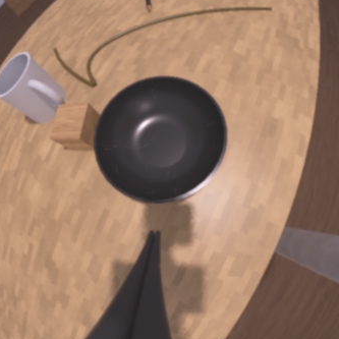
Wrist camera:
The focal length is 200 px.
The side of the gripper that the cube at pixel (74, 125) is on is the left.
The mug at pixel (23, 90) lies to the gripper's left.
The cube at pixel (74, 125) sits 199 mm from the camera.
